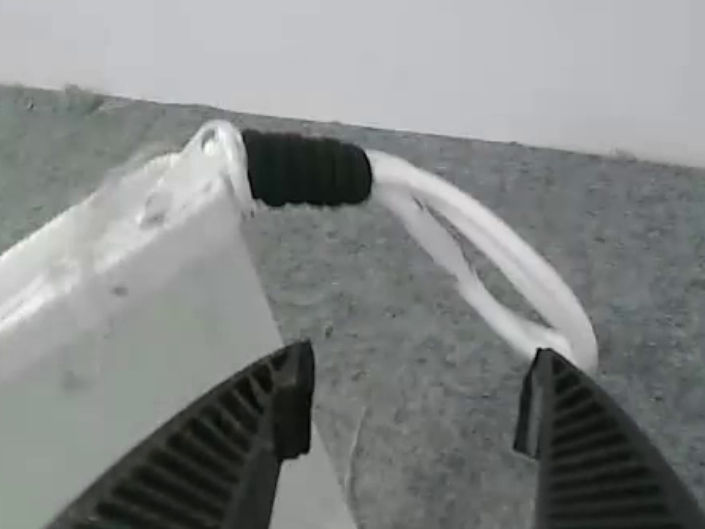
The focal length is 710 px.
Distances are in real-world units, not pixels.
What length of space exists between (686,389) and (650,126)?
7.02 inches

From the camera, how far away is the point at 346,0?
439 mm

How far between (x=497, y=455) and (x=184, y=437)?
23.6cm

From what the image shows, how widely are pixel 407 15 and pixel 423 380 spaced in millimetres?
227

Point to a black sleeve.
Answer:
(307, 167)

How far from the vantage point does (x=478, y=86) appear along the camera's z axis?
454 mm

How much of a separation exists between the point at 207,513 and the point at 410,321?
0.279 m

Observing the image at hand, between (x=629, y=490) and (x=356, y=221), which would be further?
(x=356, y=221)

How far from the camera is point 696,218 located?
0.391 m

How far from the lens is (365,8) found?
0.440 meters

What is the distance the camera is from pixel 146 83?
1.822 feet

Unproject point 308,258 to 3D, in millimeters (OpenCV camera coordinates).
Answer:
(-25, -4, 412)

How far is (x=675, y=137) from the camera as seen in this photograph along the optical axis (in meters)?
0.431

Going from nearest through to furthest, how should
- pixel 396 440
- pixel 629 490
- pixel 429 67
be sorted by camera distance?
1. pixel 629 490
2. pixel 396 440
3. pixel 429 67

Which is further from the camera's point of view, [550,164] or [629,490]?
[550,164]

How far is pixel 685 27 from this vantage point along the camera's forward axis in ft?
1.234

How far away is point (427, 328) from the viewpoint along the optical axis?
366 mm

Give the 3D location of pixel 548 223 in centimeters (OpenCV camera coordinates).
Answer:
(11.2, -2.4, 40.6)
